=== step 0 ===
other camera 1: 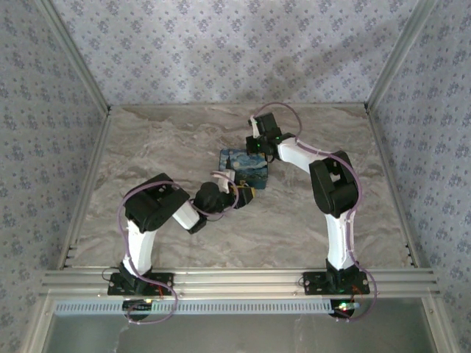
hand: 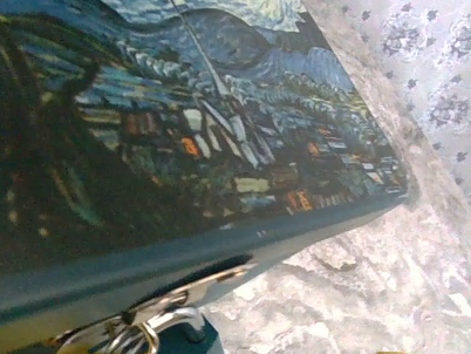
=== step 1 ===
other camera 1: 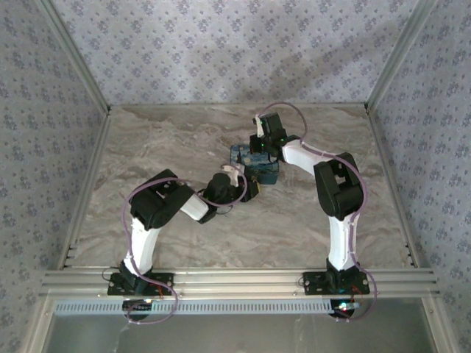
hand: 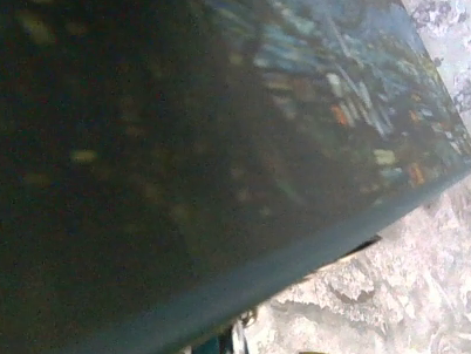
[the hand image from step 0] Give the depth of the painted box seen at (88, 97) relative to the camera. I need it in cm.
6 centimeters.
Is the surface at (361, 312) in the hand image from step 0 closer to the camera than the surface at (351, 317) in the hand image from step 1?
Nope.
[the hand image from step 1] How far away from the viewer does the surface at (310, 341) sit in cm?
16 centimeters.
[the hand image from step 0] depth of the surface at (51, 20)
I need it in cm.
6 centimeters.
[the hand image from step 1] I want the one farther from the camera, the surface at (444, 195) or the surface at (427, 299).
The surface at (444, 195).
